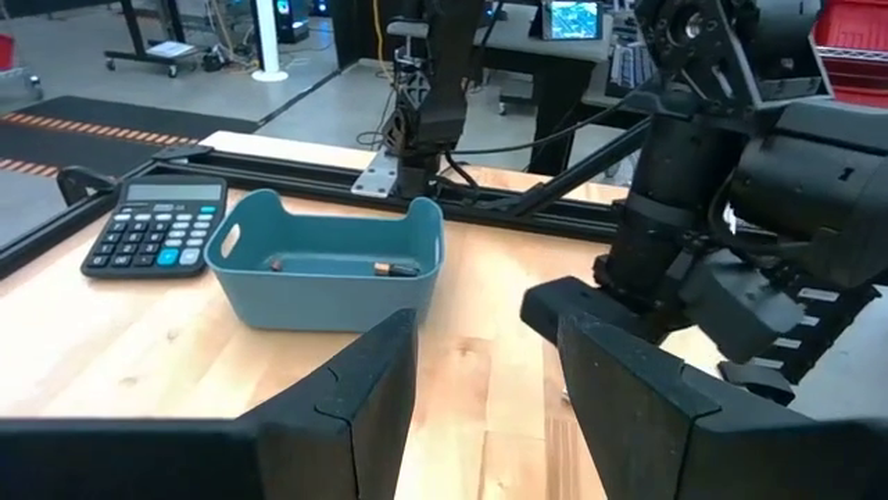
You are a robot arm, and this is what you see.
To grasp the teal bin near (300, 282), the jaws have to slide left.
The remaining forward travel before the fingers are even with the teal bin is 238 mm.
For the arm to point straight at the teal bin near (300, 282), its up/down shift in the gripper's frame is 91 mm down.
